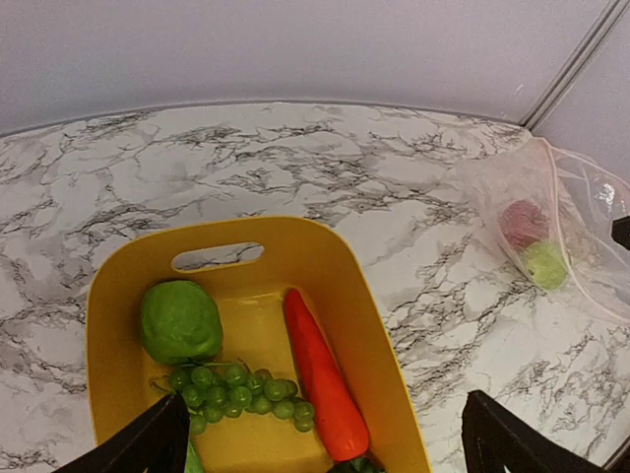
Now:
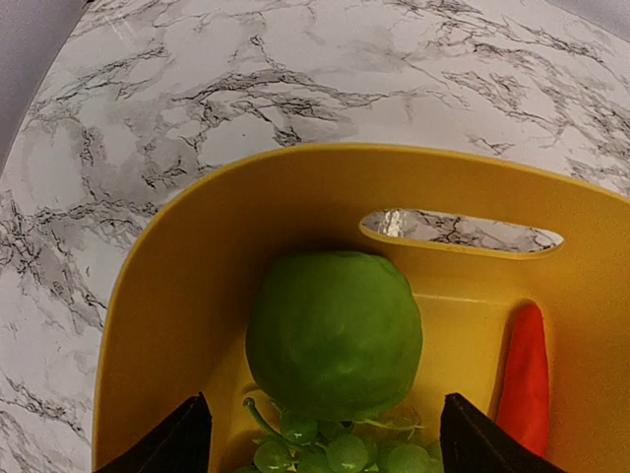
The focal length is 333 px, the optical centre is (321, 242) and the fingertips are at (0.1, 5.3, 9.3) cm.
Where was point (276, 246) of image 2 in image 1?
[142, 287]
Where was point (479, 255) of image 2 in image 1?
[231, 266]
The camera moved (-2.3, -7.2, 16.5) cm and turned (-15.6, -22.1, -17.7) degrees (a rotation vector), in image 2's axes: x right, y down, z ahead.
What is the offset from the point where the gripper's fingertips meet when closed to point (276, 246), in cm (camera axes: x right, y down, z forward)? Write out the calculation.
Match in image 1: (142, 287)
Lens distortion: large, but it mostly cancels out here
With the camera's turn undone = (142, 287) rotated by (15.6, 22.1, 17.7) degrees = (291, 164)
Parallax in y = 164 - 246 = -82 px
Pixels from centre = 164 - 242 = -78 px
Depth = (focal length * move down - pixels from centre * move ahead) / parallax = (333 * (-7.2) - (-78) * 16.5) / (-82) = (-2397.6 - (-1287)) / (-82) = -1110.6 / (-82) = 13.5 cm
Right of the camera = (x - centre x) * depth / focal length = (276 - 321) * 13.5 / 333 = -1.8 cm
Down from the camera = (y - centre y) * depth / focal length = (246 - 242) * 13.5 / 333 = 0.2 cm
From the fingertips = (right, down, depth) - fingertips = (-1.8, 0.2, 13.5) - (0.1, 5.3, 9.3) = (-1.9, -5.1, 4.2) cm
Between the fingers? no
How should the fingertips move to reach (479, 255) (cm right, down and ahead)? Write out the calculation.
Match in image 1: (231, 266)
Lens distortion: too large to triangulate
Estimated depth ≈ 13.1 cm
Right of the camera ≈ 6.8 cm
Down from the camera ≈ 0.5 cm
From the fingertips = (right, down, depth) - fingertips = (6.8, 0.5, 13.1) - (0.1, 5.3, 9.3) = (6.7, -4.8, 3.8) cm
Between the fingers? no
